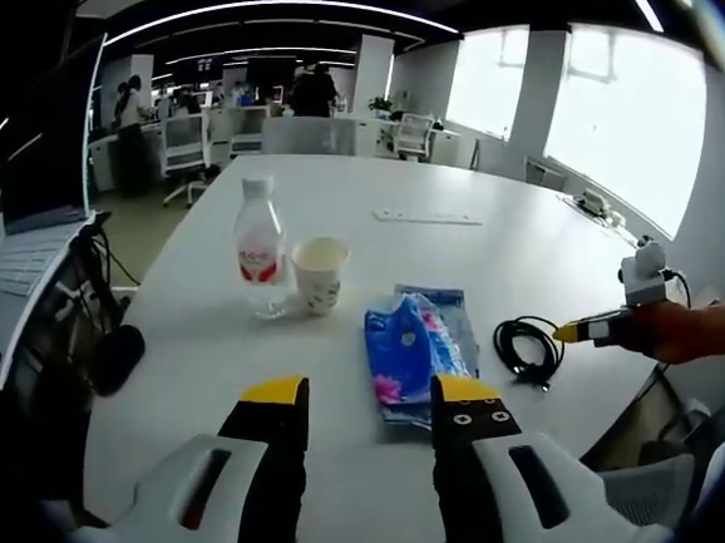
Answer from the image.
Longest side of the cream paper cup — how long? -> ~0.095 meters.
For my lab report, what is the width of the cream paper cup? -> ~0.051 meters.
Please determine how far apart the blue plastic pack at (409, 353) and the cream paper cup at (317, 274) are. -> ~0.129 meters.
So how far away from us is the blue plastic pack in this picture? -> ~0.270 meters.
